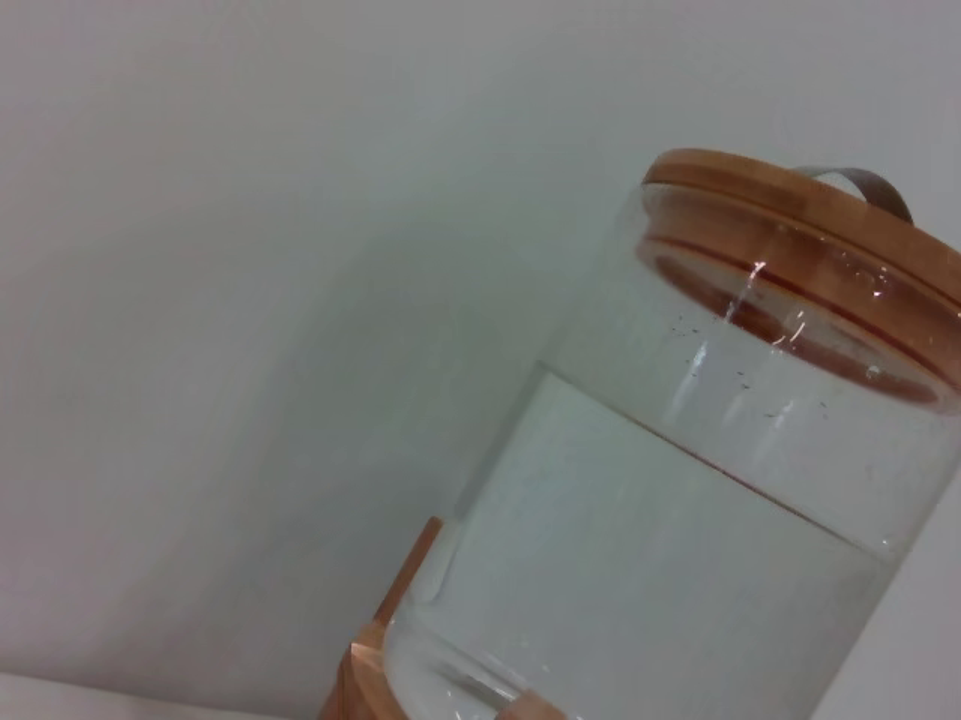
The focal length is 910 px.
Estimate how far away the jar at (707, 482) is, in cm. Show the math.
Physical span ≈ 13.2 cm
Endpoints: (529, 382), (886, 583)
Span in the image = √((886 - 529)² + (583 - 382)²) = 410 px
Depth = focal length · physical span / span in the image = 910 · 13.2 / 410 = 29.3 cm
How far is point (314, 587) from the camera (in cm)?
44.5
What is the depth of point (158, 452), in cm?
39.5
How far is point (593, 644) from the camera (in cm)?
29.4
